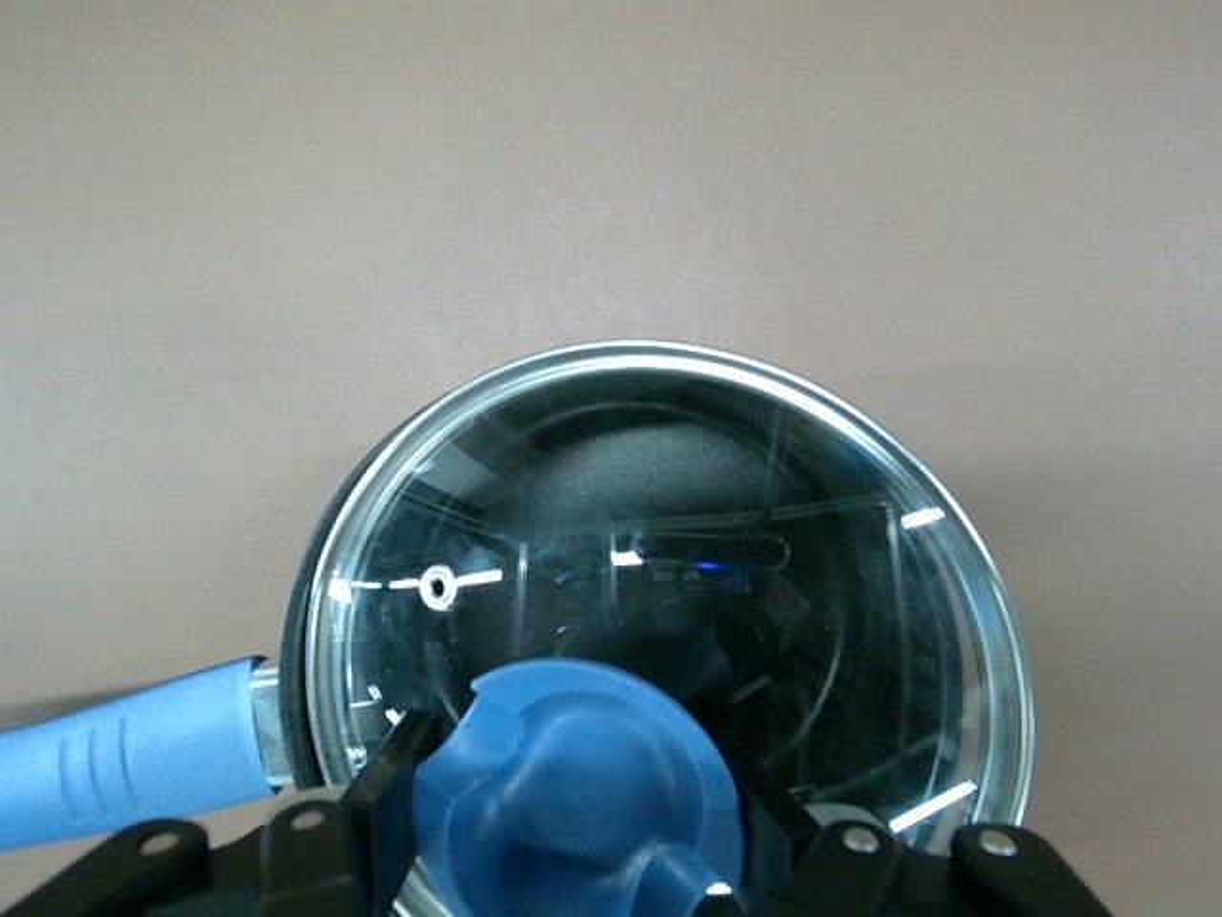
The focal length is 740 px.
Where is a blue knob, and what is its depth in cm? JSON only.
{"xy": [575, 784], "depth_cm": 12.8}
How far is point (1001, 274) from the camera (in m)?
0.25
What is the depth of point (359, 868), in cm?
10.1
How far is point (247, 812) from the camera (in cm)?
27.5
